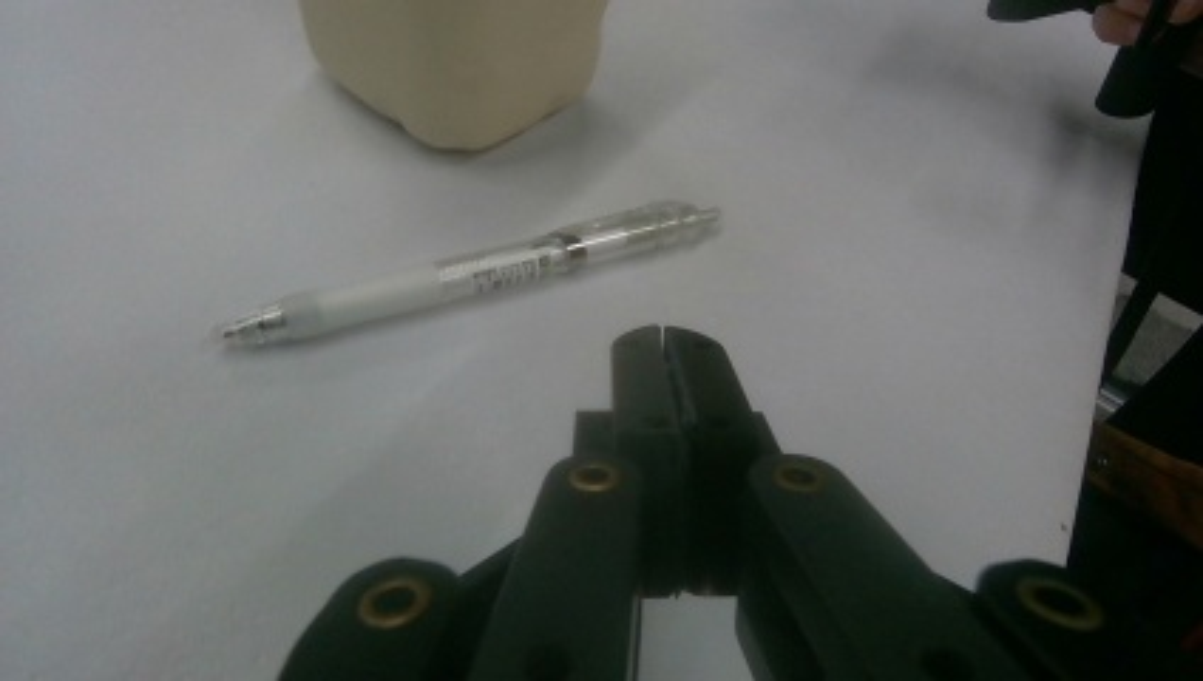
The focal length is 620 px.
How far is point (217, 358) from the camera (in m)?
0.148
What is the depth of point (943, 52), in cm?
33.5
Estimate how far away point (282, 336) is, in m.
0.151
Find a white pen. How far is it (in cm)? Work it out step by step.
Position in the image: (665, 222)
Edges: (220, 337), (715, 211)
Size in pixels = √((715 − 220)² + (337 − 211)²) = 511 px
True size ≈ 14.9 cm
Depth = focal length × true size / size in pixels = 620 × 14.9 / 511 = 18.1 cm
